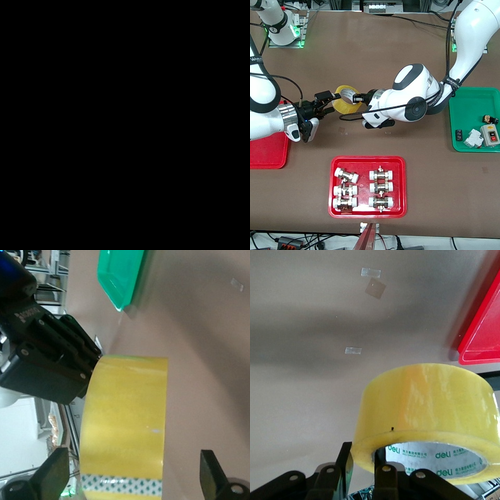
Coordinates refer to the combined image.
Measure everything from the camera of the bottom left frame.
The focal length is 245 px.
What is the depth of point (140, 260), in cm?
62.6
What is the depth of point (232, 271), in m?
0.385
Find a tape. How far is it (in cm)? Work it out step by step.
Pixel: (125, 426)
Opposite edges: (81, 428), (165, 432)
Apparent size = √((165 − 81)² + (432 − 428)²) = 84 px
True size ≈ 5.0 cm
Distance from the camera = focal length × true size / apparent size = 245 × 5.0 / 84 = 14.6 cm
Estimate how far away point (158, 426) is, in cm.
14.4
